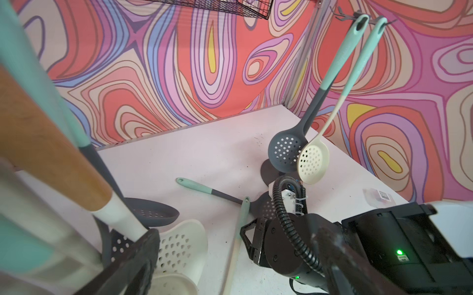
Q1. Looking down from my wrist, is the grey skimmer at (x=204, y=189) off to my left? (yes/no)
A1. Yes.

Q2. What forward distance along the approach axis separates the fingertips from the grey skimmer at (x=204, y=189)?
A2. 29.3 cm.

